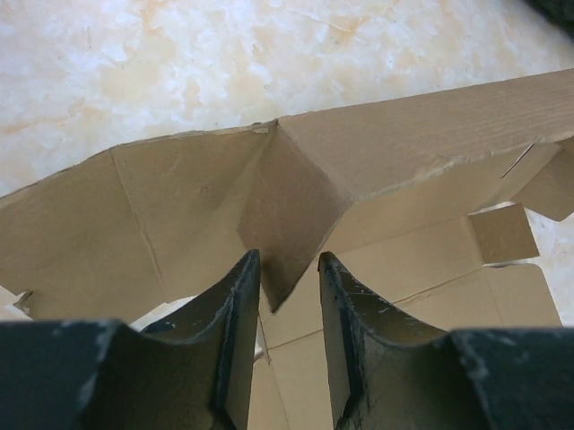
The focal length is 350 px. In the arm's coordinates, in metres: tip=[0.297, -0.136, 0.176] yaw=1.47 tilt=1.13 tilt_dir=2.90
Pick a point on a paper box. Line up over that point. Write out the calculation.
Paper box: at (381, 184)
Where the gripper would land: (293, 260)
Gap right in the picture ≈ 0.023 m
Gap up in the picture ≈ 0.023 m
Picture right, in the arm's axes = (cos(yaw), sin(yaw)) = (cos(1.47), sin(1.47)) = (0.101, 0.995)
Picture up, in the arm's axes = (-sin(yaw), cos(yaw)) = (-0.995, 0.101)
Move = gap right × picture right + gap up × picture up = 0.023 × (0.101, 0.995) + 0.023 × (-0.995, 0.101) = (-0.021, 0.025) m
Goal = tip + move = (0.297, -0.136) + (-0.021, 0.025) = (0.276, -0.111) m
Length of the move = √((-0.021)² + 0.025²) = 0.033 m
Lined up before the move (within 0.02 m)? 0.033 ≥ 0.02, so no
